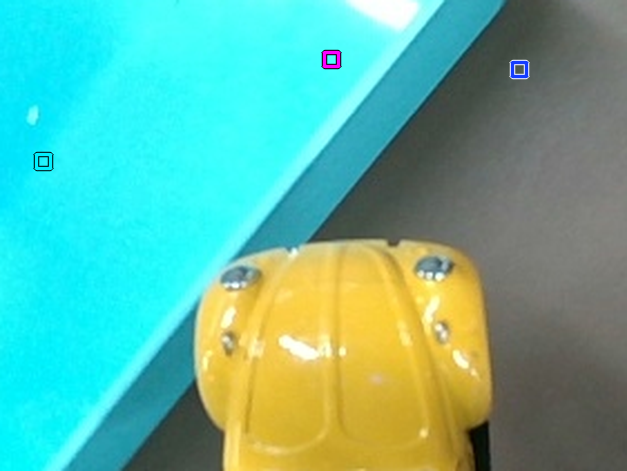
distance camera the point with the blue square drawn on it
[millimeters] about 292mm
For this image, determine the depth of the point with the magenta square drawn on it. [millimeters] about 309mm
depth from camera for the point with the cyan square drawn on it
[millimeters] about 343mm
